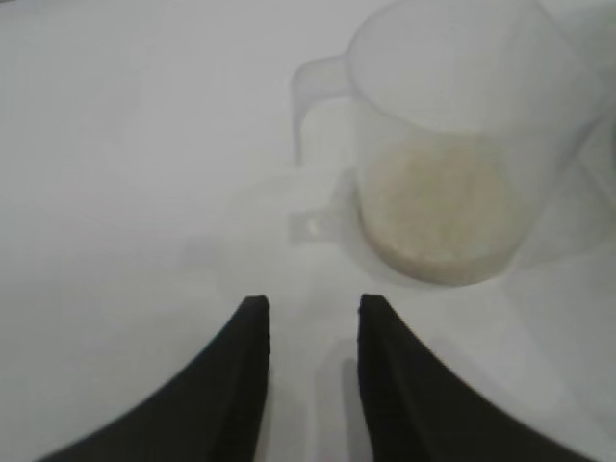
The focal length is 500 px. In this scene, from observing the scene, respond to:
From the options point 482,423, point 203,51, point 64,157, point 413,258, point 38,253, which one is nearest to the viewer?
point 482,423

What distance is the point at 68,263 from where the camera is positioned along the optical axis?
208 mm

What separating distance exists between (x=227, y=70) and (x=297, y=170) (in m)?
0.09

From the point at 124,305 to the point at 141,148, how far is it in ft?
0.30

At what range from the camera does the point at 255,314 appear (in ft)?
0.35

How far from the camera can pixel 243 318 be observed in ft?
0.35

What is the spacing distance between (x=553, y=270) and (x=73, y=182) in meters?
0.21

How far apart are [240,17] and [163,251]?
18.1 cm

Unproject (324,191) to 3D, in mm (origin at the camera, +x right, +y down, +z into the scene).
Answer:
(5, -12, 220)

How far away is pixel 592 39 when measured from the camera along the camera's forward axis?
0.27 meters

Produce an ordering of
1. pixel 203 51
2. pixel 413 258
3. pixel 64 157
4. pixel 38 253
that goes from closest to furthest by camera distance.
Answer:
pixel 413 258 → pixel 38 253 → pixel 64 157 → pixel 203 51

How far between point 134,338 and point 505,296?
134 millimetres

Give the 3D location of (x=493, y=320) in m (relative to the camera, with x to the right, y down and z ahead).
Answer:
(0.061, 0.035, 0.171)

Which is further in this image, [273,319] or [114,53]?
[114,53]

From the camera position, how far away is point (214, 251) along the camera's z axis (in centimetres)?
20.4

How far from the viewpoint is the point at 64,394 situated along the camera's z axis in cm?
17.1

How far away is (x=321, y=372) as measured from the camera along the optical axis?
16.6 centimetres

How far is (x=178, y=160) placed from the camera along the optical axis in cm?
24.2

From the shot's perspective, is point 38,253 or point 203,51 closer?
point 38,253

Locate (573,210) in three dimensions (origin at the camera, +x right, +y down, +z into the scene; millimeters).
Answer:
(102, -3, 197)

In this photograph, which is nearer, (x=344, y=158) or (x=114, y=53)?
(x=344, y=158)

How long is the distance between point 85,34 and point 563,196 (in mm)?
300

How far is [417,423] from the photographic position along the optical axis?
0.07 m
